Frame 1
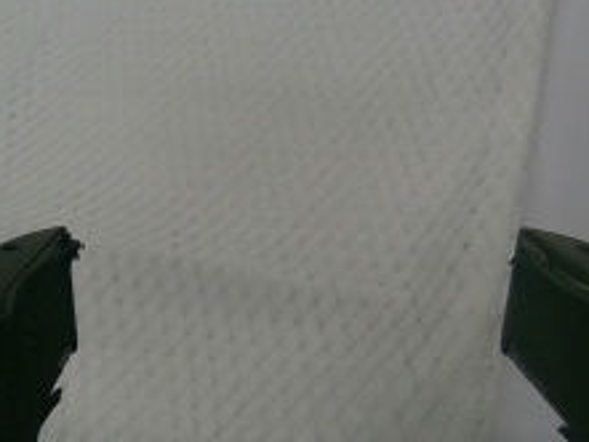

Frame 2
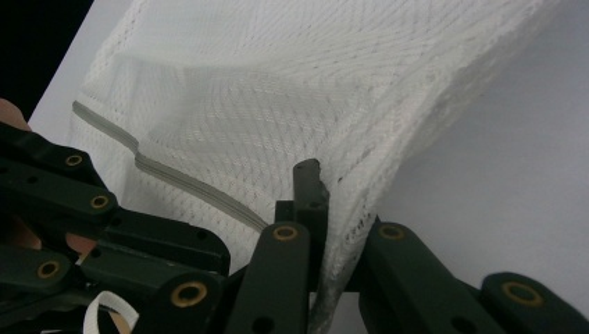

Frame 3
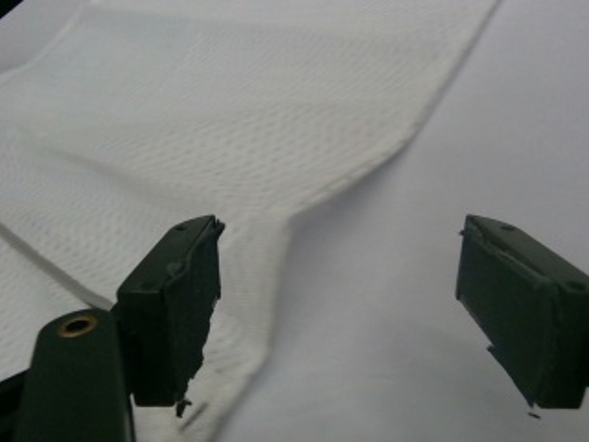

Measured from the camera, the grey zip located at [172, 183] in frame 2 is 0.189 m away.
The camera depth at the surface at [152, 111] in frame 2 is 0.235 m.
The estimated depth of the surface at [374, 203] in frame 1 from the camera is 0.192 m.
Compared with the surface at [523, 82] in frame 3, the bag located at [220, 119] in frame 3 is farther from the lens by 0.056 m.
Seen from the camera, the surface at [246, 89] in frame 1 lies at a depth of 0.217 m.
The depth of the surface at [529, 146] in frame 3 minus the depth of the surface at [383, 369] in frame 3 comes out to 0.030 m.
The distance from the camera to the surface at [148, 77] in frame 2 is 0.254 m.
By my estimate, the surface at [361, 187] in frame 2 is 0.081 m from the camera.
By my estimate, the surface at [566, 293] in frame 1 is 0.084 m from the camera.
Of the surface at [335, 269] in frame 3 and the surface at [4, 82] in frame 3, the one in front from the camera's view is the surface at [335, 269] in frame 3.
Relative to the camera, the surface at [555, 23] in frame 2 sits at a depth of 0.098 m.
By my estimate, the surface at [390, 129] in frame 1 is 0.204 m from the camera.
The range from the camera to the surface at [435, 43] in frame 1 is 0.220 m.
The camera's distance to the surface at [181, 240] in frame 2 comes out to 0.081 m.
